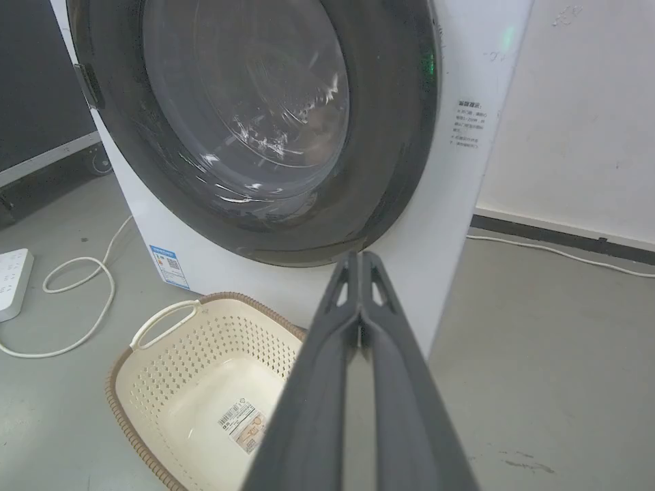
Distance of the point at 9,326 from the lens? 0.751 m
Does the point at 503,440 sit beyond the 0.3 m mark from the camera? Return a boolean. True
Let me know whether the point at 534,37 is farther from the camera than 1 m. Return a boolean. False
